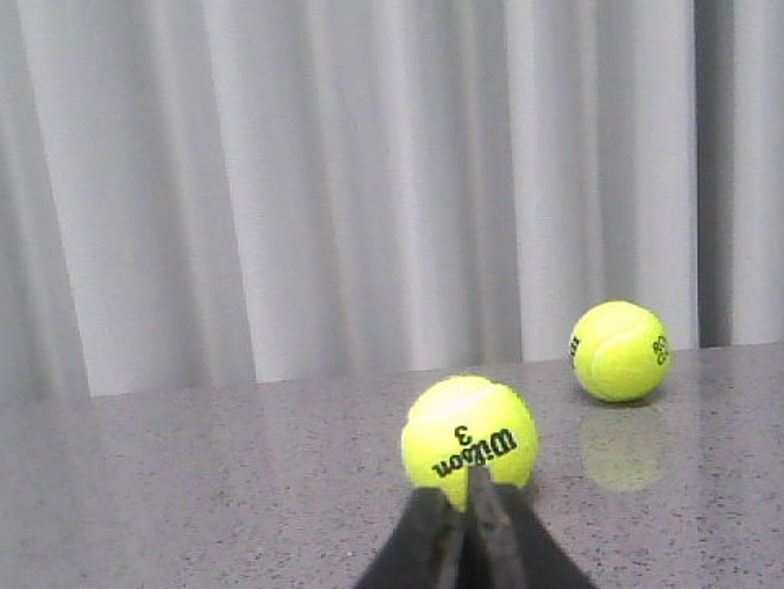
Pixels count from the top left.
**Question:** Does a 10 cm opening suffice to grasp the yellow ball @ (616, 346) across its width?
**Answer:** yes

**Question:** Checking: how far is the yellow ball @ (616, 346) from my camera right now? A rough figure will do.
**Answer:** Looks like 51 cm.

